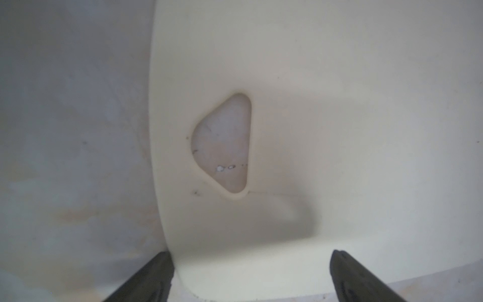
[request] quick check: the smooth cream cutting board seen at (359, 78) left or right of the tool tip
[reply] Right.
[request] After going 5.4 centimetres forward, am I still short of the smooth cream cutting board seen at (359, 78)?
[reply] No.
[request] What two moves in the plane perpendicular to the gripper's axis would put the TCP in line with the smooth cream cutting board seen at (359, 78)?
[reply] Right: 5.8 centimetres, up: 8.2 centimetres.
